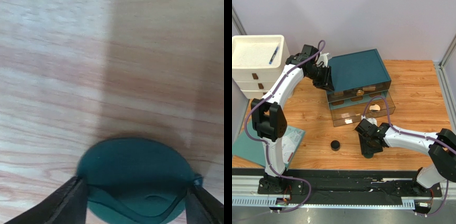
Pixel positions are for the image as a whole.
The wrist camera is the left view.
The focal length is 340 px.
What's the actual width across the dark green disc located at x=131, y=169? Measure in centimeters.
I'd put it at 5.1 centimeters.

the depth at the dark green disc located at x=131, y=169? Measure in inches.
5.6 inches, roughly.

